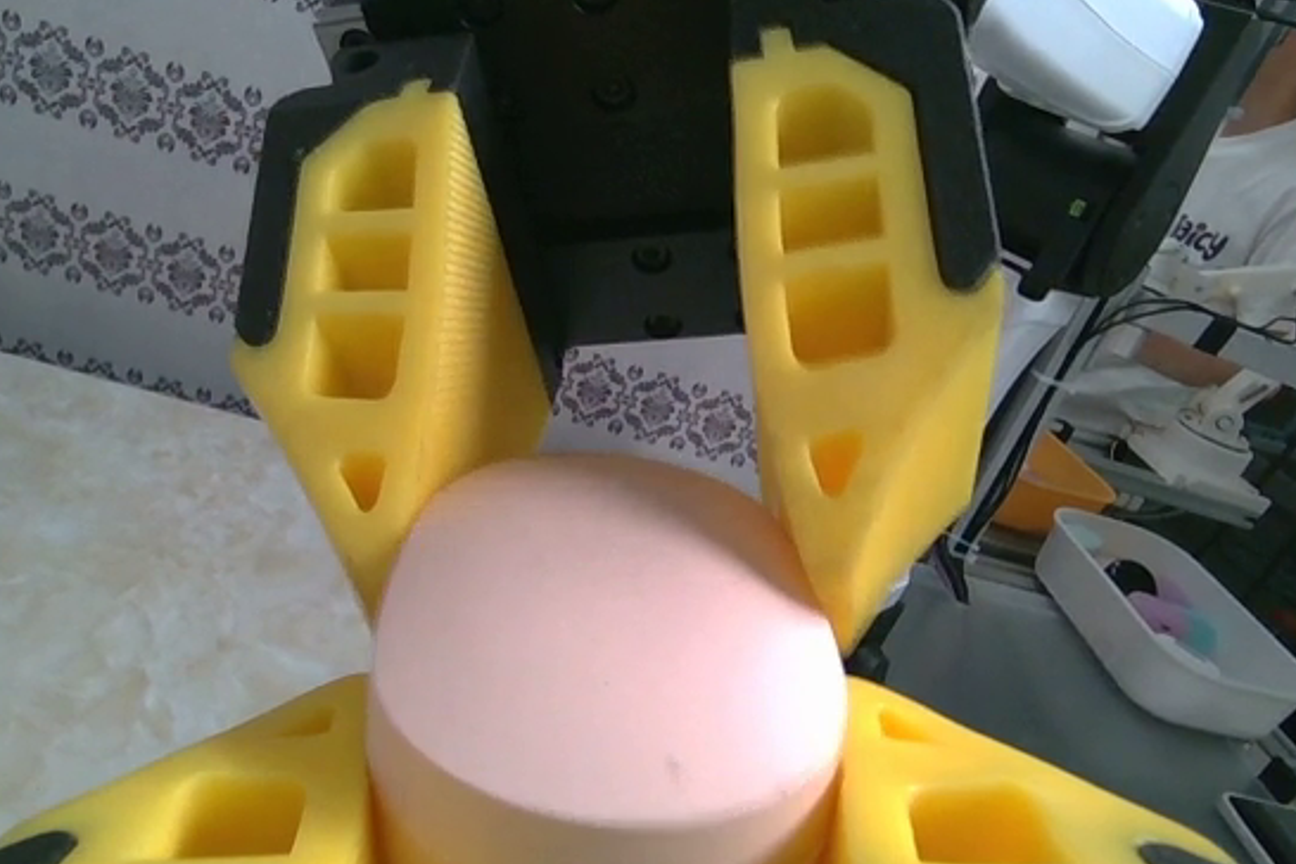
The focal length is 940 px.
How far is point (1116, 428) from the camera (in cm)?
139.6
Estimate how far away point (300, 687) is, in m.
0.525
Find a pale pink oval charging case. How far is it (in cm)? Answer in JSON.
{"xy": [606, 710], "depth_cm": 6.9}
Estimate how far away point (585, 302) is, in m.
0.164
